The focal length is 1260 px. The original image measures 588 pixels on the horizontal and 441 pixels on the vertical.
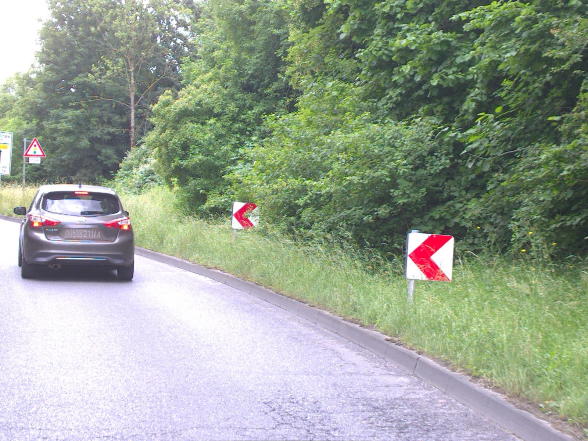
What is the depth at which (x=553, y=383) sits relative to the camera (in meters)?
8.37

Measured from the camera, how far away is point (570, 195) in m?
13.7

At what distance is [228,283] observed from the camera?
20653 mm

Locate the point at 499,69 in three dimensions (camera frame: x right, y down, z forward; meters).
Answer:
(2.77, -2.01, 16.93)

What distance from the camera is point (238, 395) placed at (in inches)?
376

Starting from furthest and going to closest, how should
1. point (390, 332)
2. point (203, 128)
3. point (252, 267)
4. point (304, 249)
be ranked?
point (203, 128) > point (252, 267) > point (304, 249) > point (390, 332)

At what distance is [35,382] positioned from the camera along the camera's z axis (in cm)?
983

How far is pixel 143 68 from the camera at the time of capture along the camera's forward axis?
65864 mm

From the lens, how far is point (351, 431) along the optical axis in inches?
327

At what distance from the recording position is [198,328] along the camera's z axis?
45.9 ft

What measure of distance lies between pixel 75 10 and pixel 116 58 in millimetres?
5692

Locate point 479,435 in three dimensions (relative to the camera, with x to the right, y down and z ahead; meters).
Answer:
(1.19, 1.38, 8.14)

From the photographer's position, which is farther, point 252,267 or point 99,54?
point 99,54

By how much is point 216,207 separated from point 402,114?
11861 mm

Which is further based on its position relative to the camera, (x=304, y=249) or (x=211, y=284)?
(x=211, y=284)

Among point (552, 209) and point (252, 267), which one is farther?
point (252, 267)

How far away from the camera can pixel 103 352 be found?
1181cm

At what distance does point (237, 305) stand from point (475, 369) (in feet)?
25.3

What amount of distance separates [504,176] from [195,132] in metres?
16.1

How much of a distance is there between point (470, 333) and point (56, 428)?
13.7 feet

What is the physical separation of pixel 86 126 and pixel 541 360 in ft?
194

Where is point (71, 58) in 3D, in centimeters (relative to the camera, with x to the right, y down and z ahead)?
(-1189, -856, 6704)

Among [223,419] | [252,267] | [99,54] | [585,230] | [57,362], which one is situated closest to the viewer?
[223,419]
